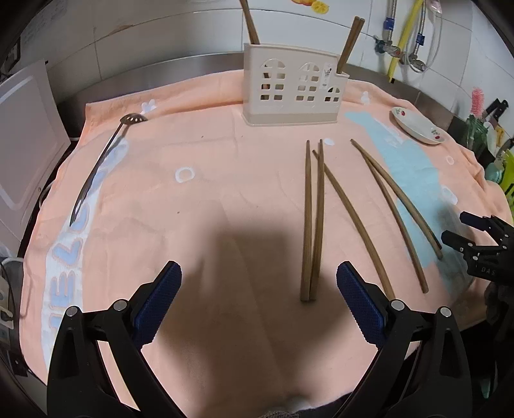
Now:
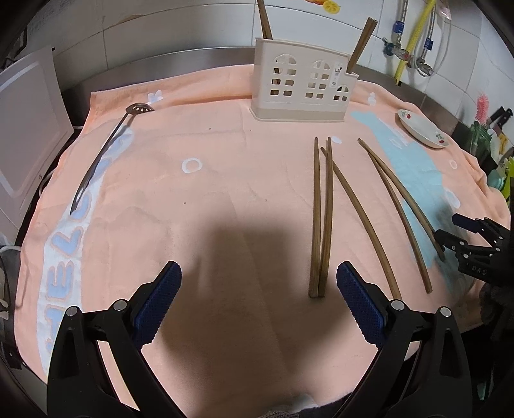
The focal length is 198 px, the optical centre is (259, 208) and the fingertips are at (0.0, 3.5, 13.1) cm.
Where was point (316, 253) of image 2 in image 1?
[308, 257]
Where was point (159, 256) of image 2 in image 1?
[154, 264]
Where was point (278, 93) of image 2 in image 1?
[268, 98]
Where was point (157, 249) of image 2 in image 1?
[153, 257]
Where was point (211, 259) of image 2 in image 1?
[205, 266]
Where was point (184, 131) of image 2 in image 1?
[177, 140]
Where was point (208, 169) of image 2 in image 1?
[200, 178]
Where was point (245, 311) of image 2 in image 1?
[239, 315]
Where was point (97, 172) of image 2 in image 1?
[94, 184]
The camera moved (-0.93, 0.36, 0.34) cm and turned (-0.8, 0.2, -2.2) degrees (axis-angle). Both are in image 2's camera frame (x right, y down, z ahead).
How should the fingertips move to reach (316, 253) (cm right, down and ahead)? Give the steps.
In image 1: (308, 257)
Lens distortion: small
Without the rotation = (308, 257) rotated by (0.8, -0.2, 2.2) degrees = (305, 256)
Parallax in x = 305 - 316 = -11 px
Pixels from centre = 305 - 259 = 46 px
Depth = (focal length × move right - pixels from centre × move ahead) / parallax = (198 × (-0.93) - 46 × 0.34) / (-11) = (-184.14 - 15.64) / (-11) = -199.78 / (-11) = 18.2 cm
Right of the camera ≈ 5.6 cm
Down from the camera ≈ 4.4 cm
From the fingertips = (right, down, depth) - fingertips = (5.6, 4.4, 18.2) - (0.0, 3.5, 13.1) = (5.6, 0.9, 5.1) cm
Would the fingertips close on that exact spot? no
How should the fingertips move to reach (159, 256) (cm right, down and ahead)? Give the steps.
In image 1: (154, 264)
Lens distortion: too large to triangulate
Depth ≈ 15.5 cm
Right of the camera ≈ -8.8 cm
Down from the camera ≈ 4.3 cm
From the fingertips = (right, down, depth) - fingertips = (-8.8, 4.3, 15.5) - (0.0, 3.5, 13.1) = (-8.8, 0.8, 2.4) cm
Would the fingertips close on that exact spot? no
